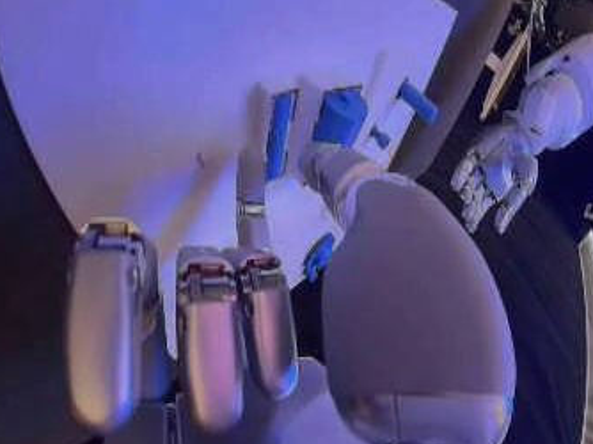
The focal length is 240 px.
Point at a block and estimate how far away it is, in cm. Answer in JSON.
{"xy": [339, 118], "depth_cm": 14.3}
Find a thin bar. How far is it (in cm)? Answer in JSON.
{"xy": [281, 134], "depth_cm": 14.4}
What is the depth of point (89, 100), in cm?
7.1
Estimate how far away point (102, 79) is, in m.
0.071
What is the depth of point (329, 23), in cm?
13.1
